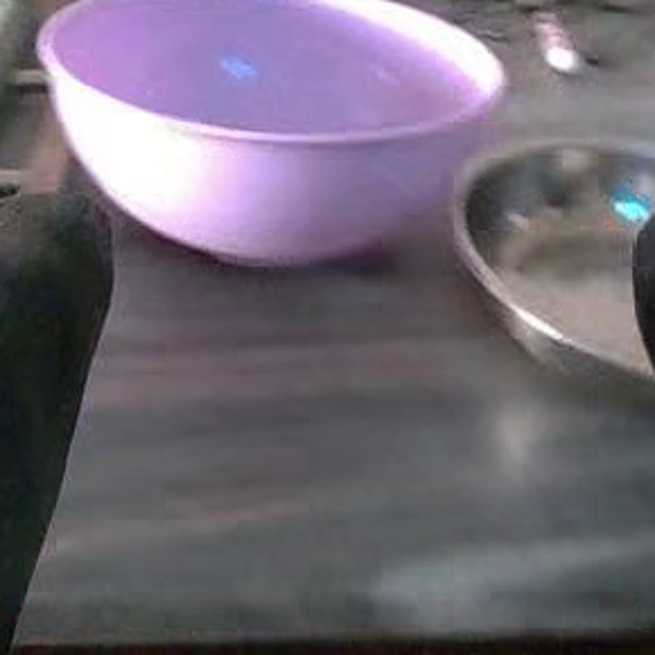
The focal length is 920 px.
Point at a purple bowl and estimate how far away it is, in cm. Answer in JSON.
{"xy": [265, 105], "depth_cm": 32.3}
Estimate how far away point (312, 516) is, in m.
0.198
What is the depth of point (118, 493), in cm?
19.9
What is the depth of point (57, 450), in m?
0.083
